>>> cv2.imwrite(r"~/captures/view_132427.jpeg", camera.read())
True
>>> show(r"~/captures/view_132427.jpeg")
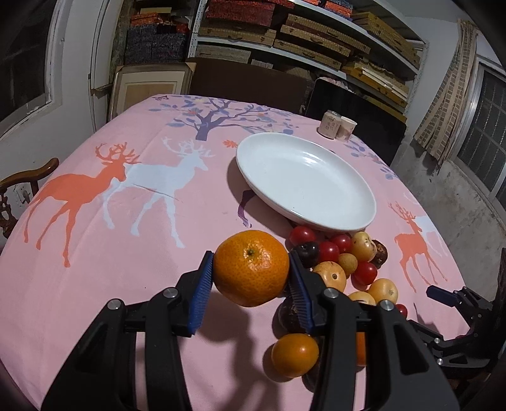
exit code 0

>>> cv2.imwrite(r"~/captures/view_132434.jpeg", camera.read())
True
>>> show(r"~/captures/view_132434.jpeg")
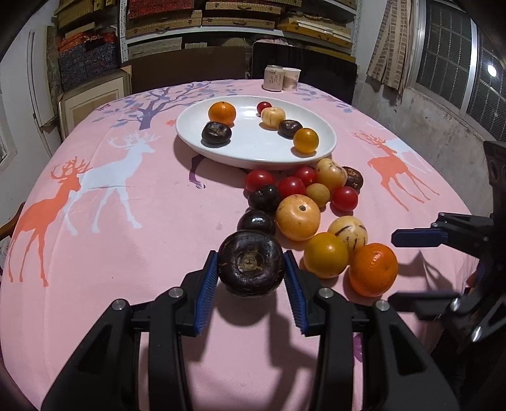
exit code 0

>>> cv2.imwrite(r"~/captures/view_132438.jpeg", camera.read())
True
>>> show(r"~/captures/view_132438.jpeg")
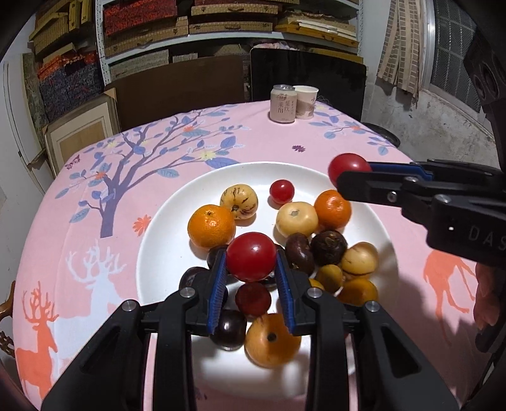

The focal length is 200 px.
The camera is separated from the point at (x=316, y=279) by 15.8 cm.
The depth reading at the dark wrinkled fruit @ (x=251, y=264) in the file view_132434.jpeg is 10.6 cm.
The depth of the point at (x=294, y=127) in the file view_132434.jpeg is 29.2 cm.
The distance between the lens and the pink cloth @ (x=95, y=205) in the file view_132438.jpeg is 24.8 cm.
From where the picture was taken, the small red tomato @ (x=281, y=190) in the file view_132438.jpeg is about 22.4 cm away.
